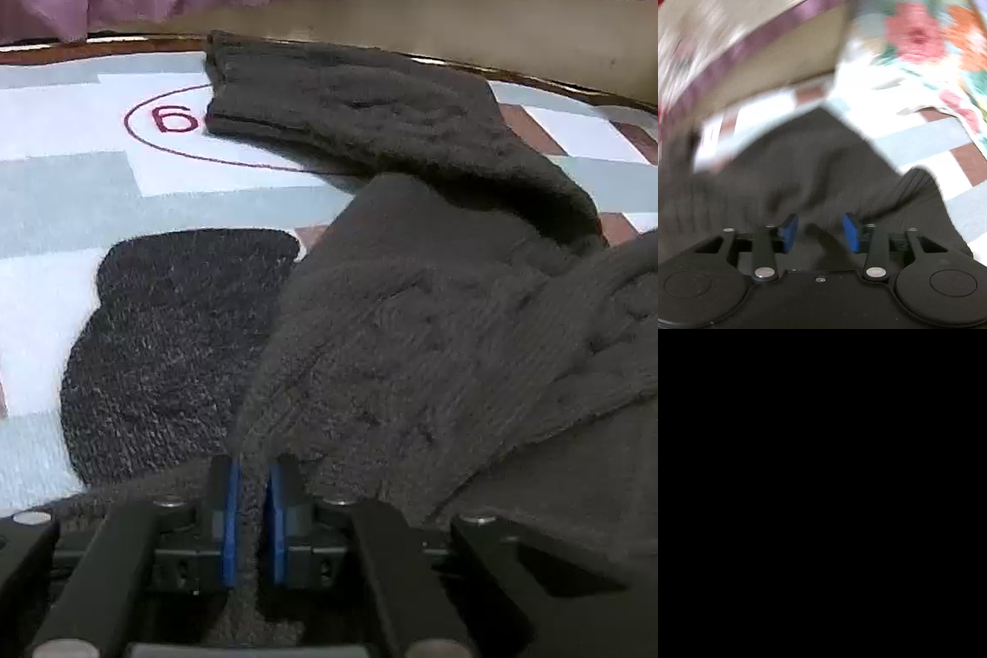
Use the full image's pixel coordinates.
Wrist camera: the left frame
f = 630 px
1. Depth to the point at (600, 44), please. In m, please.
0.550 m
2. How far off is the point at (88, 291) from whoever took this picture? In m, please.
0.230 m
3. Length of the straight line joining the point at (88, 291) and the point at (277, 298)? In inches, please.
2.9 in
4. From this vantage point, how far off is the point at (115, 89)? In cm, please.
32.3 cm
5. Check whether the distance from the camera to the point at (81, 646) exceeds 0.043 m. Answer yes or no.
Yes
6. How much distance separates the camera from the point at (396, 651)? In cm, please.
6.3 cm
